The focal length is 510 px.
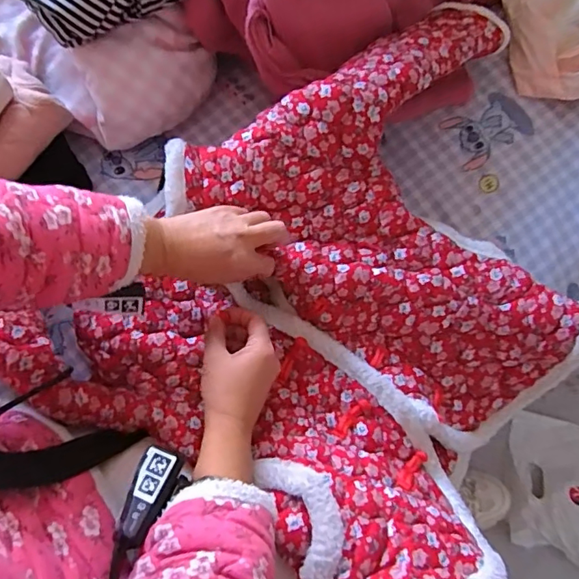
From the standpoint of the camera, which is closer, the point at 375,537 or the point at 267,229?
the point at 375,537

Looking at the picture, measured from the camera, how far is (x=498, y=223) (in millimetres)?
649

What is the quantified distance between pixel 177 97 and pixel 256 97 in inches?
4.71

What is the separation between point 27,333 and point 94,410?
0.104 meters

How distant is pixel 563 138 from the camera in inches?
27.13

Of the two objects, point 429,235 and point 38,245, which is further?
point 429,235

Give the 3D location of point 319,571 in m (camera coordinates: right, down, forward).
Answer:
(0.023, 0.225, 0.420)

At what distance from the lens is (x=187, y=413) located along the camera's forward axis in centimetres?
47.6

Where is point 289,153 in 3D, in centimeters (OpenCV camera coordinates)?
(-0.1, -14.7, 54.1)

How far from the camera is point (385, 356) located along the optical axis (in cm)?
57.1

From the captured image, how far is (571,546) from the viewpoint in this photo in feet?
3.425

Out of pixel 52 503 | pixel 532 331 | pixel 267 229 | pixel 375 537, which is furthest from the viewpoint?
pixel 532 331

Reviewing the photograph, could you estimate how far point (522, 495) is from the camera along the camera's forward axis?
1.046 meters

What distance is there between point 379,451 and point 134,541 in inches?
10.06

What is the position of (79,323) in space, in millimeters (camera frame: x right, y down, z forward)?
(-227, 35, 540)

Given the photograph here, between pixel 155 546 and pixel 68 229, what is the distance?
0.239 metres

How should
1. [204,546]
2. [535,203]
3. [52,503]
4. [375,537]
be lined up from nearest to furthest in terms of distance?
[204,546] → [52,503] → [375,537] → [535,203]

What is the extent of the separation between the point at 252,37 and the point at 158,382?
0.397 m

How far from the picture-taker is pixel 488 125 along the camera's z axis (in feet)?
2.250

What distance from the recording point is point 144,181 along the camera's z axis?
2.159 ft

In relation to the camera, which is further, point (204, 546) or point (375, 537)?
point (375, 537)

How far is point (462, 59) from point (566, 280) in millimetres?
307

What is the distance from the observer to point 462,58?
0.609 m
